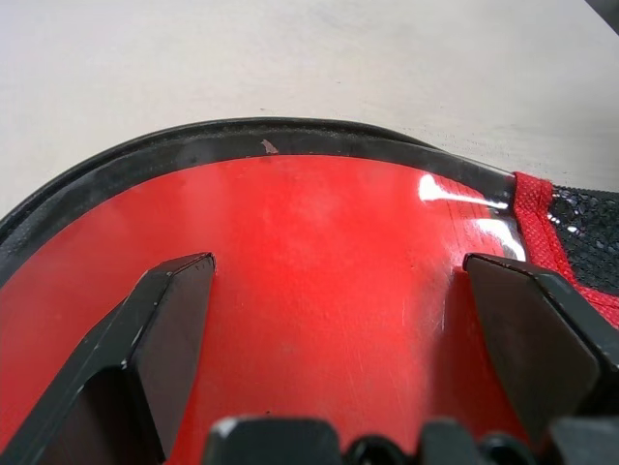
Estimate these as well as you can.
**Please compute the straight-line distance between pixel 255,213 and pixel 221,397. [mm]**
approximately 54 mm

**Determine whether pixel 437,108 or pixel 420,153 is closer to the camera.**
pixel 420,153

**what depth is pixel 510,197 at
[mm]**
approximately 123 mm

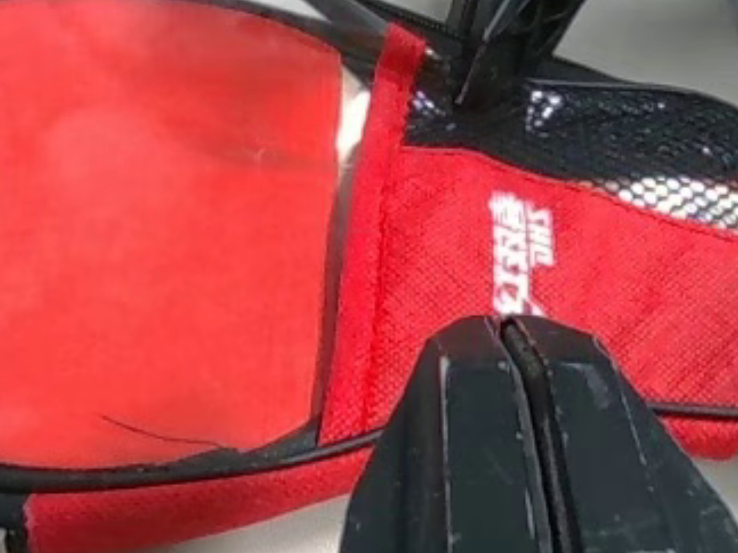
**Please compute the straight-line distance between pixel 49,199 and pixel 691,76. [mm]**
approximately 212 mm

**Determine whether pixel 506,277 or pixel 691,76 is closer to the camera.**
pixel 506,277

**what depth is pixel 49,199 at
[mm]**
approximately 223 mm

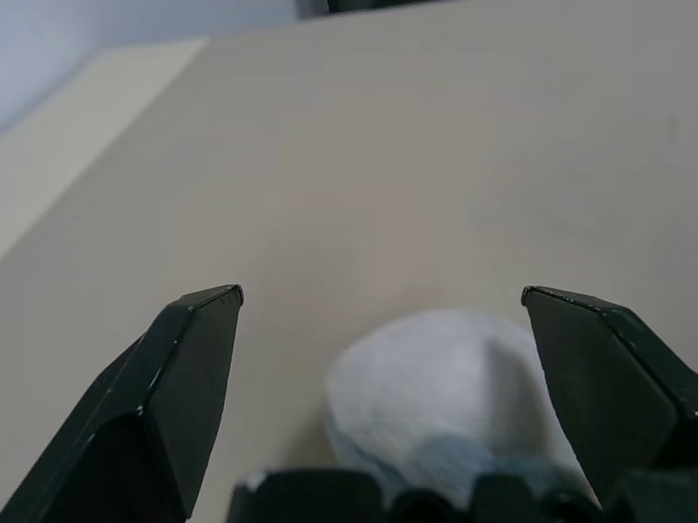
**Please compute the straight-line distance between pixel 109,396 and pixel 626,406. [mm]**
approximately 79 mm

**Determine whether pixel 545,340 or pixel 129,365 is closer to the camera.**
pixel 129,365

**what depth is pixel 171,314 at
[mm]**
approximately 75 mm

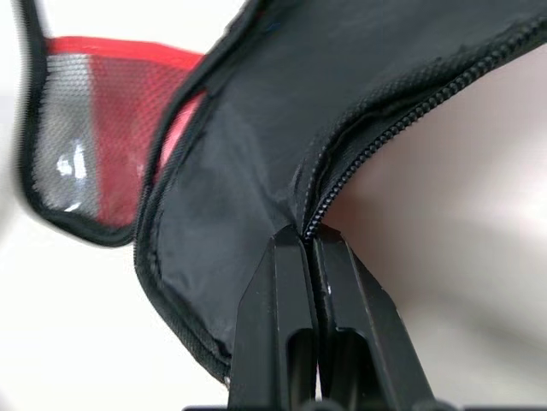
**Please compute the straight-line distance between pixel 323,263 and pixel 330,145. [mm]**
approximately 28 mm

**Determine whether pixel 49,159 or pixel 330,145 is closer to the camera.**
pixel 330,145

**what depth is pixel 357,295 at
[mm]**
approximately 66 mm

